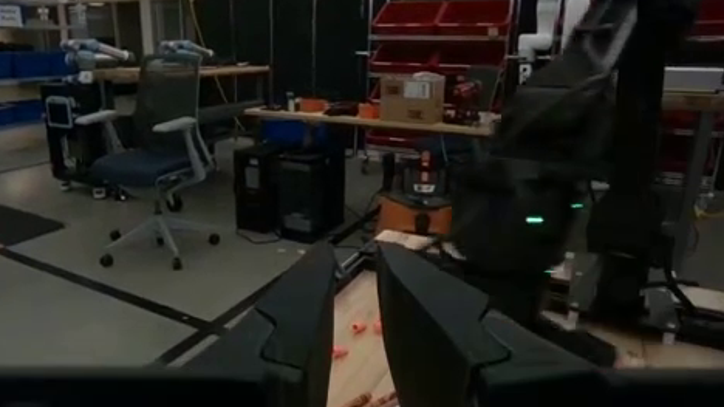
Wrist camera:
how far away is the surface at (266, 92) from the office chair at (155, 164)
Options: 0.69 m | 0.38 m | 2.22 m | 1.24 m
2.22 m
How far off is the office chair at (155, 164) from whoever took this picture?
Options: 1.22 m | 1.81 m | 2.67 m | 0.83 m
2.67 m
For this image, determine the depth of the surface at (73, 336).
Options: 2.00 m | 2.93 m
2.00 m
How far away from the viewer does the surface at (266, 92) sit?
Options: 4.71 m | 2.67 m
4.71 m
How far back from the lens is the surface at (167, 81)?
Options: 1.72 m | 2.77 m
2.77 m
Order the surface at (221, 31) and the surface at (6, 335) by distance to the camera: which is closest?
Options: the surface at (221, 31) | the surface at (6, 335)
the surface at (6, 335)
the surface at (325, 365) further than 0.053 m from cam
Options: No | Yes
Yes
